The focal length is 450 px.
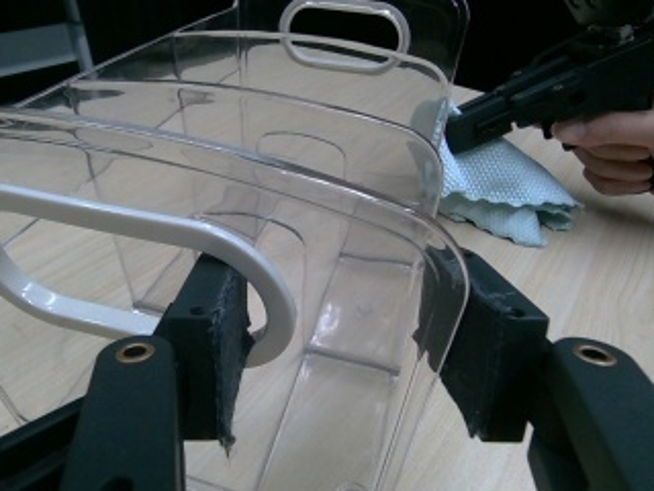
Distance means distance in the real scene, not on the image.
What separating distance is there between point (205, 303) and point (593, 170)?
1.061 ft

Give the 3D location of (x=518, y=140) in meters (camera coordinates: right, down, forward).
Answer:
(0.184, -0.102, 0.442)

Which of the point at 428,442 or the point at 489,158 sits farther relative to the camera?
the point at 489,158

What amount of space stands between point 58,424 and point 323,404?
0.508 feet

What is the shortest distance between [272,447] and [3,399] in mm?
124

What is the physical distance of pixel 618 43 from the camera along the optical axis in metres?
0.259

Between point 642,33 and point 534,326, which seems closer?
point 534,326

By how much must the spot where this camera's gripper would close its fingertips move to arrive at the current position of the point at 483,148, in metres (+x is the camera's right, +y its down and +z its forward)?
(0.101, -0.072, 0.186)

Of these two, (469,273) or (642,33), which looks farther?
(642,33)

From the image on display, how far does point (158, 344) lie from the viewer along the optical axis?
0.066 m

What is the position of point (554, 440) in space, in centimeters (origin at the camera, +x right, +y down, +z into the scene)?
(3.4, 3.0, 6.9)

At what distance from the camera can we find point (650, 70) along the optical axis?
25.7cm

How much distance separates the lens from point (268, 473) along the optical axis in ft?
0.583

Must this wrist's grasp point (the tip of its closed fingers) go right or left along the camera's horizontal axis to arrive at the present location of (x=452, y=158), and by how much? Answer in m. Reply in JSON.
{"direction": "right", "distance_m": 0.081}

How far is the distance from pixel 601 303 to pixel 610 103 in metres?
0.117

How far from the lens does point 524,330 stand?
0.072 meters

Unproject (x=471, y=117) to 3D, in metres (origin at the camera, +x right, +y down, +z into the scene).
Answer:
(0.091, -0.081, 0.287)

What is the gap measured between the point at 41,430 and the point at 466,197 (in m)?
0.283

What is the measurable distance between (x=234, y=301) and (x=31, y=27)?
7.160 ft

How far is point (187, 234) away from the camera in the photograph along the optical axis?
85 millimetres

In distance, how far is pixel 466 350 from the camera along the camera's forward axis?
83mm

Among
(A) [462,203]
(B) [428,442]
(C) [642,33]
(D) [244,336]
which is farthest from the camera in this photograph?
(A) [462,203]

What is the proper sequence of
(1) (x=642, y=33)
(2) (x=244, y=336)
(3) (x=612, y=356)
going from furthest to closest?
(1) (x=642, y=33) > (2) (x=244, y=336) > (3) (x=612, y=356)

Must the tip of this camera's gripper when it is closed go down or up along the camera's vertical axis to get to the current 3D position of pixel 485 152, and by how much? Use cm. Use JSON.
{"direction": "up", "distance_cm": 6.9}

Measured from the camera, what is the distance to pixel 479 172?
0.299 m

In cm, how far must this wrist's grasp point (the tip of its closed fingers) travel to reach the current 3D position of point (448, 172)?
20.7

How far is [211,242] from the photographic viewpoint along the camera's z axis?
0.276ft
